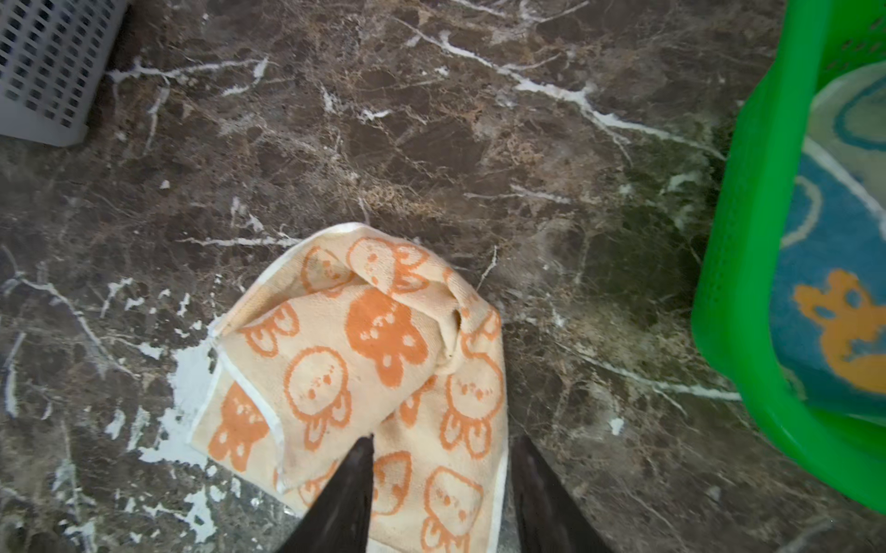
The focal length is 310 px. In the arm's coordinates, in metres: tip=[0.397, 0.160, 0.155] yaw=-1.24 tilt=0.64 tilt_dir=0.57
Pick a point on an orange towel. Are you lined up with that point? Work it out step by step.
Orange towel: at (358, 342)
Going straight down, the gripper lands at: (468, 381)
Gap right in the image ≈ -0.078 m
Gap up in the image ≈ 0.026 m
Image right, in the arm's axes = (cos(yaw), sin(yaw)) = (cos(-1.24), sin(-1.24)) = (0.325, -0.946)
Image up, in the arm's axes = (-sin(yaw), cos(yaw)) = (0.946, 0.325)
Move = gap right * image right + gap up * image up = -0.078 * (0.325, -0.946) + 0.026 * (0.946, 0.325) = (-0.001, 0.082) m
Goal = tip + move = (0.397, 0.160) + (-0.001, 0.082) = (0.396, 0.242) m
Length of the move = sqrt((-0.001)^2 + 0.082^2) = 0.082 m
Lined up (within 0.02 m)? 0.082 >= 0.02, so no
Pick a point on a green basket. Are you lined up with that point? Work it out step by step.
Green basket: at (730, 306)
Going straight down, the gripper lands at: (468, 381)
Gap right in the image ≈ 0.117 m
Gap up in the image ≈ 0.043 m
Image right, in the arm's axes = (cos(yaw), sin(yaw)) = (cos(-1.24), sin(-1.24)) = (0.325, -0.946)
Image up, in the arm's axes = (-sin(yaw), cos(yaw)) = (0.946, 0.325)
Move = gap right * image right + gap up * image up = 0.117 * (0.325, -0.946) + 0.043 * (0.946, 0.325) = (0.079, -0.097) m
Goal = tip + move = (0.397, 0.160) + (0.079, -0.097) = (0.476, 0.063) m
Length of the move = sqrt(0.079^2 + (-0.097)^2) = 0.125 m
Lined up (within 0.02 m)? 0.125 >= 0.02, so no
